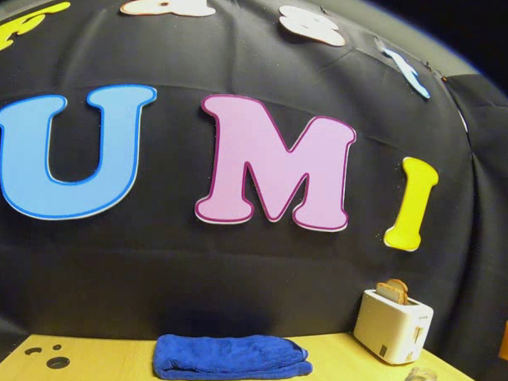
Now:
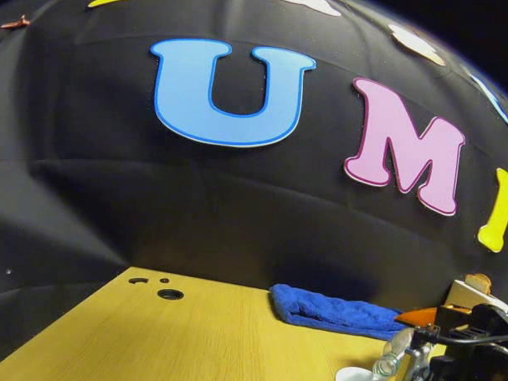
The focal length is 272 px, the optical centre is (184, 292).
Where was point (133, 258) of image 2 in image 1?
[31, 327]
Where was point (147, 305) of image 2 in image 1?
[36, 376]
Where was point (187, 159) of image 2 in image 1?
[41, 235]
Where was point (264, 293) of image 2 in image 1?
[151, 345]
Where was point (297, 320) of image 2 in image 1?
[171, 375]
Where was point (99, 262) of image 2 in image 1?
[2, 334]
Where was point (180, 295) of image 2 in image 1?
[66, 362]
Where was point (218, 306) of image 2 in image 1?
[97, 369]
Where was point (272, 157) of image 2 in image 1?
[118, 219]
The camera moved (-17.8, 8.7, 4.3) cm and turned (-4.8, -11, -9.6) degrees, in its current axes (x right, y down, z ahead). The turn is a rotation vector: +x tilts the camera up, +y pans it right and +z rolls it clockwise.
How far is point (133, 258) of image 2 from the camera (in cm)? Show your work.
In image 1: (31, 327)
Lens distortion: too large to triangulate
Depth: about 69.0 cm
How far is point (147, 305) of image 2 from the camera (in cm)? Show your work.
In image 1: (36, 376)
Lens distortion: too large to triangulate
Depth: about 51.6 cm
